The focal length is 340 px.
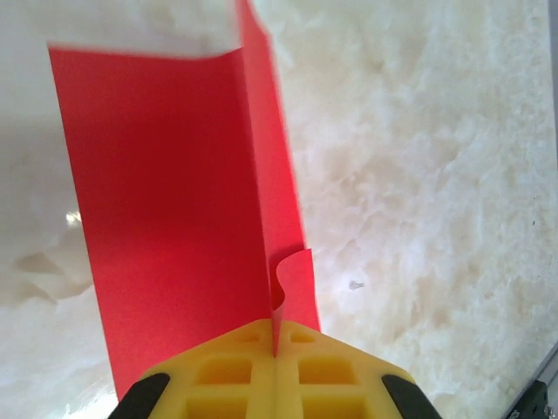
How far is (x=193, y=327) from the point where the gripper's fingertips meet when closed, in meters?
0.082

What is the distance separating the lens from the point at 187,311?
0.161 m

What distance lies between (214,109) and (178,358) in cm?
12.6

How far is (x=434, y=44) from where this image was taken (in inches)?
11.15

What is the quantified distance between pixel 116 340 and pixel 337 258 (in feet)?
0.435

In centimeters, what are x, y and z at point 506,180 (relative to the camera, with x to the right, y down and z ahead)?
(25.3, -3.5, 37.0)

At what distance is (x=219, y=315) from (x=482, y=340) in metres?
0.302

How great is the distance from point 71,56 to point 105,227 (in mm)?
67

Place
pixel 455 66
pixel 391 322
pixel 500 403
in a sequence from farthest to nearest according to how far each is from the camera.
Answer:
pixel 500 403
pixel 455 66
pixel 391 322

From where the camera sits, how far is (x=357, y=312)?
9.03 inches

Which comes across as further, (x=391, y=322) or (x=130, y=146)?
(x=391, y=322)

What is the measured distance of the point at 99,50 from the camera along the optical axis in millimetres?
137

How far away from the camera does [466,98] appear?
0.317 m

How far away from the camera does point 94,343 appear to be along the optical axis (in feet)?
0.449

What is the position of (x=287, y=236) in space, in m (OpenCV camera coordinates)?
(0.008, 0.013, 0.196)

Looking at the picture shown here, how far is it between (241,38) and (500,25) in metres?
0.333

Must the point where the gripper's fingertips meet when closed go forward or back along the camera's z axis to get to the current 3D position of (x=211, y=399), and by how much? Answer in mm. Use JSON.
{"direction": "back", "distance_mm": 36}

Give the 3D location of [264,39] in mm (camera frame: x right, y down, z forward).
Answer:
(-5, -93, 184)

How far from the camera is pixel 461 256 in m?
0.313

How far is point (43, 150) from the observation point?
12.6 centimetres

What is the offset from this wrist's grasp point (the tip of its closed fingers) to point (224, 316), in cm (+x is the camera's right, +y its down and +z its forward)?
(-2.5, 1.8, 7.8)

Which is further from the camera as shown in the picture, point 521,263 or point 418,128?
point 521,263

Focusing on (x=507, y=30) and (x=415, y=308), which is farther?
(x=507, y=30)

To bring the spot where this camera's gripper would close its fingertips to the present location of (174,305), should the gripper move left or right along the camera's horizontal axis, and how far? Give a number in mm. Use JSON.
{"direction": "left", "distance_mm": 46}

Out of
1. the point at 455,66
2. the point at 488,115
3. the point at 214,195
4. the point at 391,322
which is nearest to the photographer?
the point at 214,195

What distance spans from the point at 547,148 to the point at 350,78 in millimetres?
386

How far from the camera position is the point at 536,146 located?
0.425m
